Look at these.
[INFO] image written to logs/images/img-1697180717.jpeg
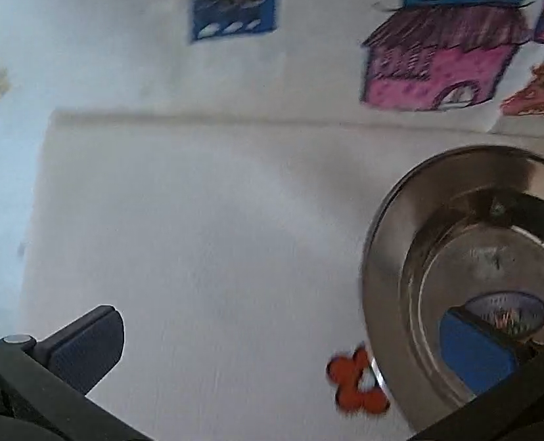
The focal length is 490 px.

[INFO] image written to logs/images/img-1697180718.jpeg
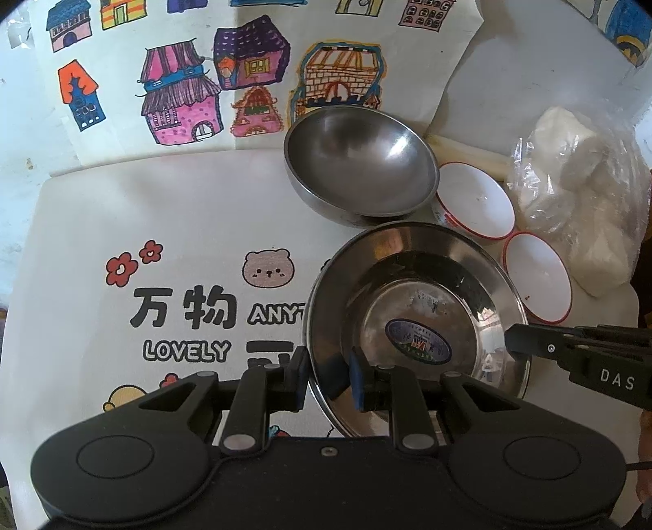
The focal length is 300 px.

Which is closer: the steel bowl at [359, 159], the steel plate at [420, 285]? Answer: steel plate
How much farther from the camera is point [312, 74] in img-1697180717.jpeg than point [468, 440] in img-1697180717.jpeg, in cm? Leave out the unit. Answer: 16.3
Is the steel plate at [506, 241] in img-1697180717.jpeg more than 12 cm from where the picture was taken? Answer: Yes
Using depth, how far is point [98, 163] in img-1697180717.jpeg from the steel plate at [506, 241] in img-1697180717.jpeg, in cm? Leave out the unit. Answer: 20.9
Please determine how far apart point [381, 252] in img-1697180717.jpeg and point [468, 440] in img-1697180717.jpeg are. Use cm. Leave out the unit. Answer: 14.2
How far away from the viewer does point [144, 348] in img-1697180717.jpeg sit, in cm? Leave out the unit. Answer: 19.7
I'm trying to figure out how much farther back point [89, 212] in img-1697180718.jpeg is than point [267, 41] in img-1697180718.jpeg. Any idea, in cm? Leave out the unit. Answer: 4.3
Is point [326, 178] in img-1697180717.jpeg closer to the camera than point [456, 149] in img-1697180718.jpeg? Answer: Yes
